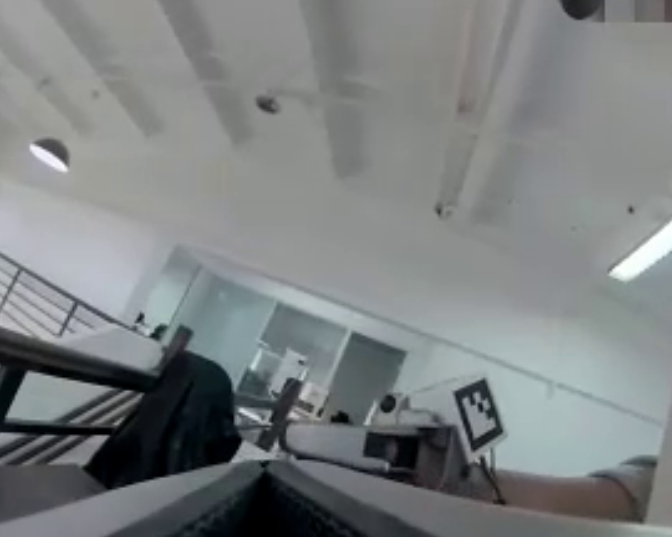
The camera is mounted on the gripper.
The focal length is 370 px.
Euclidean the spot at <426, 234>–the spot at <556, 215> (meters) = 1.45
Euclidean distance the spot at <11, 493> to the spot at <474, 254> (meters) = 4.53
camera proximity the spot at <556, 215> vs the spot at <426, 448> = spot at <426, 448>
